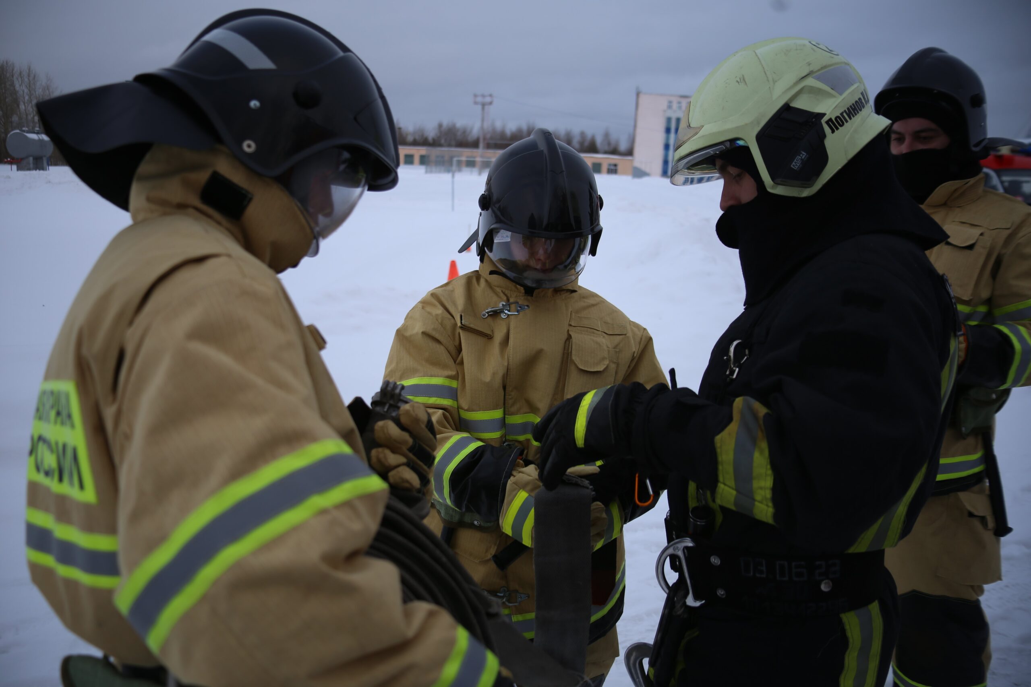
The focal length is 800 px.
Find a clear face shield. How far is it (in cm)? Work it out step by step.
Position in the image: (326, 190)
Endpoints: (308, 256), (337, 148)
Size in pixels = √((337 - 308)² + (256 - 148)²) = 112 px
True size ≈ 13.9 cm
Depth = focal length · true size / size in pixels = 800 · 13.9 / 112 = 99.3 cm
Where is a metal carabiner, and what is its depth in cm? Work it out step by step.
Position in the image: (683, 559)
Endpoints: (670, 542), (686, 605)
Size in pixels = √((686 - 670)² + (605 - 542)²) = 65 px
True size ≈ 10.0 cm
Depth = focal length · true size / size in pixels = 800 · 10.0 / 65 = 123.1 cm
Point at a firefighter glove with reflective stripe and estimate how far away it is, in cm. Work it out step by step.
Position in the image: (586, 430)
Endpoints: (540, 463), (645, 388)
Size in pixels = √((645 - 540)² + (463 - 388)²) = 129 px
True size ≈ 18.5 cm
Depth = focal length · true size / size in pixels = 800 · 18.5 / 129 = 114.7 cm
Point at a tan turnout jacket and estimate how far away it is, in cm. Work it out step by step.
Position in the image: (508, 410)
Endpoints: (487, 258), (589, 676)
Size in pixels = √((589 - 487)² + (676 - 258)²) = 430 px
True size ≈ 81.2 cm
Depth = focal length · true size / size in pixels = 800 · 81.2 / 430 = 151.1 cm
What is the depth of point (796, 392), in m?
0.95
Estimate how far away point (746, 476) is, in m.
0.99
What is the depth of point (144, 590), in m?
0.67
